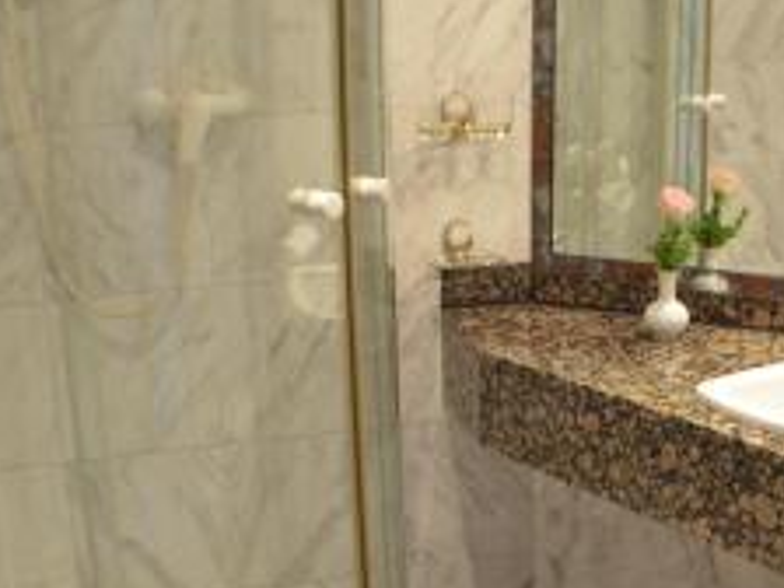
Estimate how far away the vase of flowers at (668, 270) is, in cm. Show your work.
Edges: (682, 187), (660, 339)
Real span ≈ 28.6 cm
Span in the image = √((682 − 660)² + (339 − 187)²) = 154 px
Focal length ≈ 1270 px
Depth = focal length × real span / span in the image = 1270 × 28.6 / 154 = 235.9 cm
